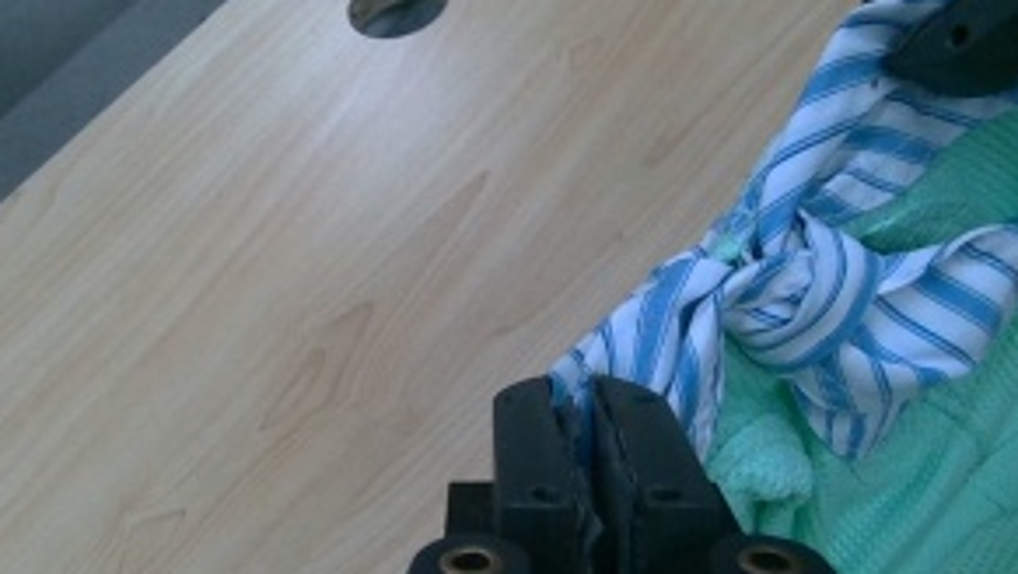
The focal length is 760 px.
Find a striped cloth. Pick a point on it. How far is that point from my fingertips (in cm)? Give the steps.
Where the fingertips would meet: at (558, 449), depth ≈ 11.4 cm
Striped cloth: at (872, 323), depth ≈ 11.0 cm
Ahead = object depth - fingertip depth = 11.0 - 11.4 = -0.4 cm
Right of the fingertips ≈ 4.5 cm
Down from the fingertips ≈ -1.8 cm
Straight-line distance = sqrt(ahead^2 + right^2 + down^2) = sqrt((-0.4)^2 + 4.5^2 + (-1.8)^2) = 4.9 cm
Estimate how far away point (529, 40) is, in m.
0.33
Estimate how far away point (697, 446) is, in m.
0.10
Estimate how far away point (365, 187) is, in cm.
31.0
